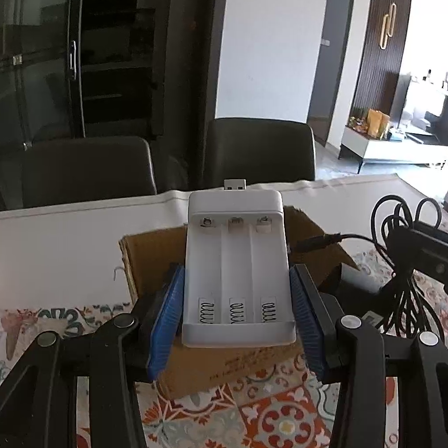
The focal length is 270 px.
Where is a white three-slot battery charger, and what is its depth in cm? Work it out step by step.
Position in the image: (236, 291)
Opposite edges: (185, 263), (288, 263)
Apparent size = 288 − 185 = 103 px
Real size ≈ 4.7 cm
Depth = focal length × real size / apparent size = 270 × 4.7 / 103 = 12.3 cm
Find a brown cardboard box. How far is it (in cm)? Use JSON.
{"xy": [191, 371], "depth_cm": 21.4}
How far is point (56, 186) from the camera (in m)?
0.568
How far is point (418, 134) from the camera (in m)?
2.986
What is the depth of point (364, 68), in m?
2.357
